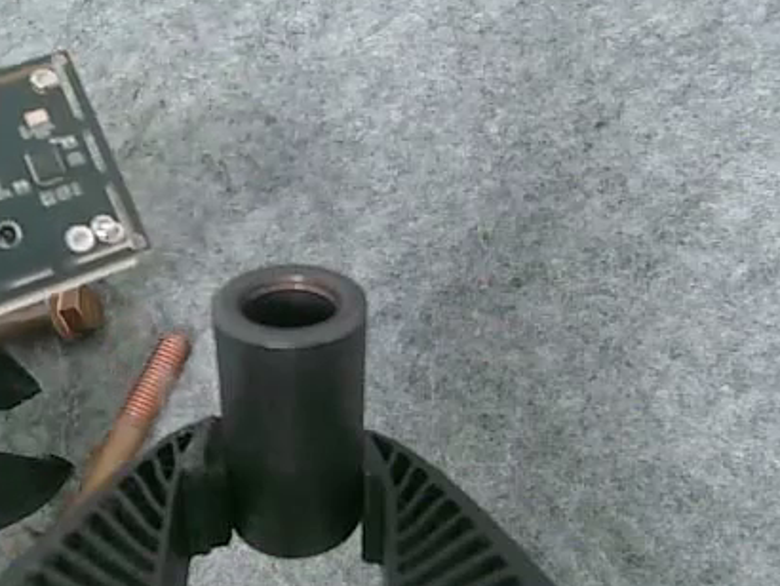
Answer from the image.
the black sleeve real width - 2 cm
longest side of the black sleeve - 4 cm
